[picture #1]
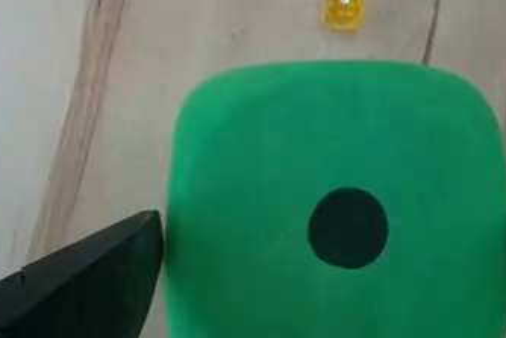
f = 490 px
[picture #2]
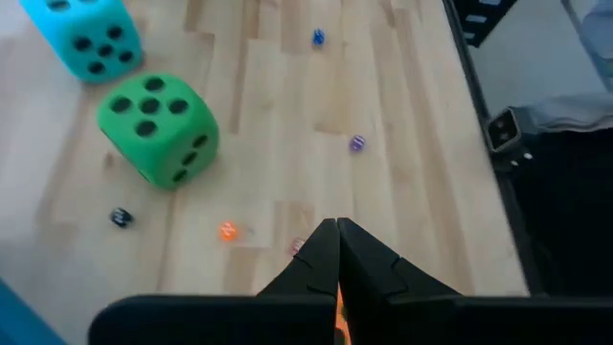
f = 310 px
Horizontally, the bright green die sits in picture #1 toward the right.
